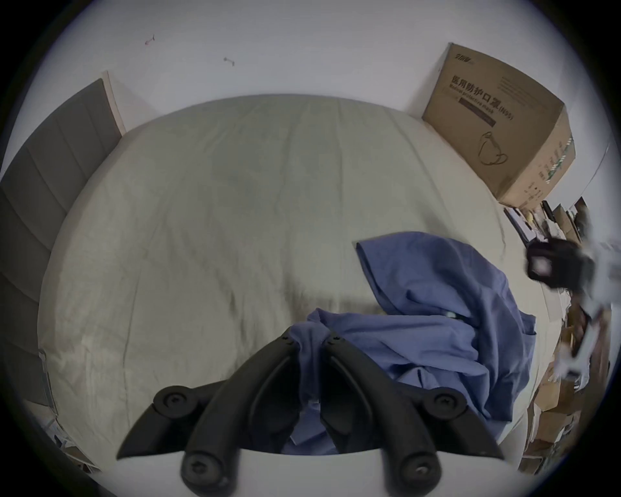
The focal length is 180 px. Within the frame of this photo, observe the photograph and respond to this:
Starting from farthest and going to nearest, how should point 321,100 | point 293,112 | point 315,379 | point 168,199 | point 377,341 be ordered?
point 321,100
point 293,112
point 168,199
point 377,341
point 315,379

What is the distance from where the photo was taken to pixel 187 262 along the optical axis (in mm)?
193

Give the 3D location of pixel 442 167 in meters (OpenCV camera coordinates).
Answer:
(0.367, -0.228, 0.394)

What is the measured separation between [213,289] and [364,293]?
17.0 cm

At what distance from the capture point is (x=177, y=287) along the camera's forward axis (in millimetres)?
176

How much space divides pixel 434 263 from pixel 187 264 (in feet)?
1.04

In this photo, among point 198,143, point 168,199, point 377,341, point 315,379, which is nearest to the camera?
point 315,379

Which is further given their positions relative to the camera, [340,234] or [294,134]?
[294,134]

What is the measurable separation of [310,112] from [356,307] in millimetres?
534

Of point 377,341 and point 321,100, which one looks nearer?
point 377,341

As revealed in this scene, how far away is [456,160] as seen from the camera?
460 millimetres

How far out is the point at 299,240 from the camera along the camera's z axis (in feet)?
0.74

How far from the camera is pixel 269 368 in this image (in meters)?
0.07

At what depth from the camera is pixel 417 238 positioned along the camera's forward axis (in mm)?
237

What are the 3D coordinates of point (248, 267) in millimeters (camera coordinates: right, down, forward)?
(-71, 20, 200)

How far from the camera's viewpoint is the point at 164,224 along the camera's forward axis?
21.4cm

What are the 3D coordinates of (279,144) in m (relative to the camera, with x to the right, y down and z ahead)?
(-0.064, -0.213, 0.331)

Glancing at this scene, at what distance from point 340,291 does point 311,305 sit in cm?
3.5

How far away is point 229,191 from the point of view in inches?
10.01

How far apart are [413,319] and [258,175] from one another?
0.29 metres

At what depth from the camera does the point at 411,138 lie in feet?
1.51

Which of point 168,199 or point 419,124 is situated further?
point 419,124

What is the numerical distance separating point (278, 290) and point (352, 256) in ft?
0.32
